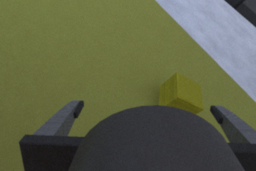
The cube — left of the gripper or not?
nope
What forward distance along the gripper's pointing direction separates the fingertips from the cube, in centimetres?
8.6 cm
